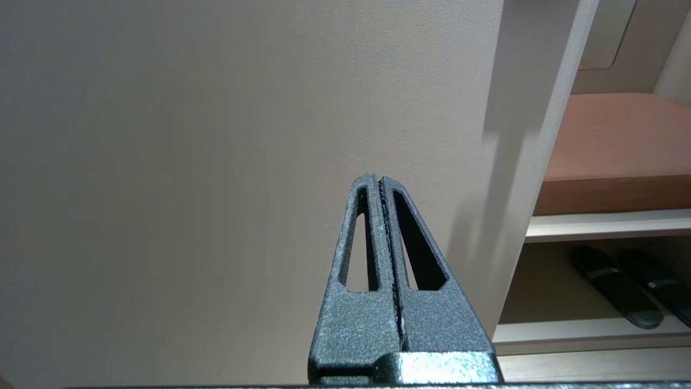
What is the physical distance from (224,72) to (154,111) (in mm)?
98

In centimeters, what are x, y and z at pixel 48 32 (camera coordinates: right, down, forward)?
(-30.2, -17.1, 35.3)

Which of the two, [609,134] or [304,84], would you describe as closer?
[304,84]

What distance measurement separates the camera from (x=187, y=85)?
15.31 inches

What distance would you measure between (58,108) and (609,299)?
48.97 inches

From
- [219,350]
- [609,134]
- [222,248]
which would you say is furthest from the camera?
[609,134]

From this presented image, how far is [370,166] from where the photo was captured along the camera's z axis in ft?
1.504

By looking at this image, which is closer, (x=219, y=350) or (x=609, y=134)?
(x=219, y=350)

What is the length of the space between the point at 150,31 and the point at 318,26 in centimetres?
17.2

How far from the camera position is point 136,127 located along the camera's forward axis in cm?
41.2

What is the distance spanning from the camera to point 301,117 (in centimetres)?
41.7

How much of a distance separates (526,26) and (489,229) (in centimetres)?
27.9

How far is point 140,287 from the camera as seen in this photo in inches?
21.90

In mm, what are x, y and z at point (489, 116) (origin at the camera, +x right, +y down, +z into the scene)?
(176, -103, 429)

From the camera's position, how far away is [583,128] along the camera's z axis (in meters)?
0.808

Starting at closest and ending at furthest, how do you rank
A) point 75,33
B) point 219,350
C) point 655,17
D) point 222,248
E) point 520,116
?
point 75,33
point 520,116
point 222,248
point 219,350
point 655,17

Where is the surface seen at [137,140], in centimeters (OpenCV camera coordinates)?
(-25.2, -7.3, 42.2)

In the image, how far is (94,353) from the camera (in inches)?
25.39

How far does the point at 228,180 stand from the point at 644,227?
0.763 m

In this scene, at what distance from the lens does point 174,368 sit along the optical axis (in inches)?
26.89

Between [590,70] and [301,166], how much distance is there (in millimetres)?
972

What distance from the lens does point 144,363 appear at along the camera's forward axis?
2.203 feet

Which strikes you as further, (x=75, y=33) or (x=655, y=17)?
(x=655, y=17)
